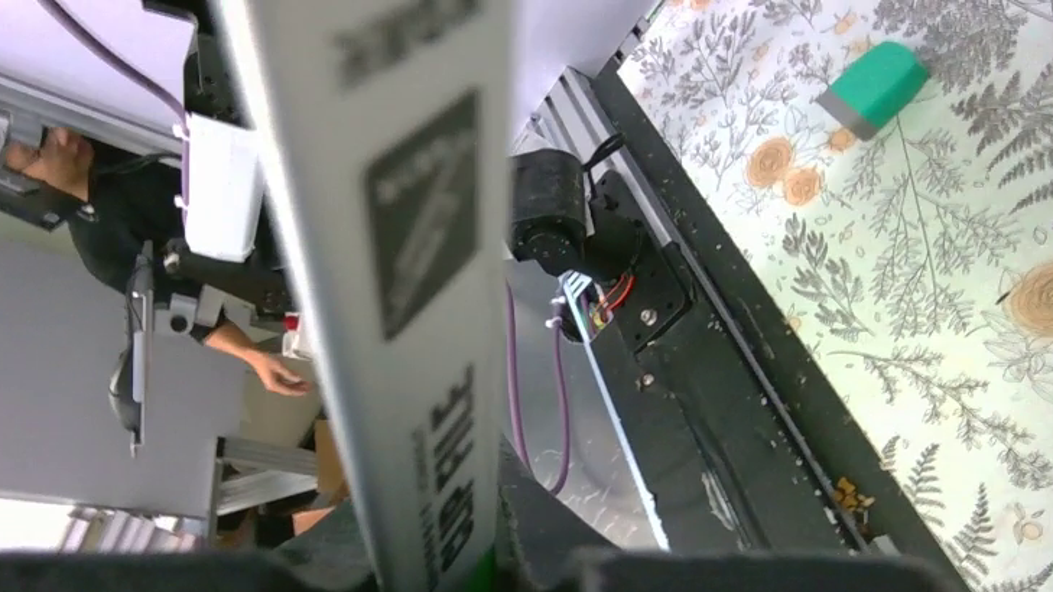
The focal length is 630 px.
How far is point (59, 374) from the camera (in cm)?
218.2
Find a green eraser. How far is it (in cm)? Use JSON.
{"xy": [876, 87], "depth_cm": 39.6}
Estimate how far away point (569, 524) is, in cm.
8.6
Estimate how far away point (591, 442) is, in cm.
57.3
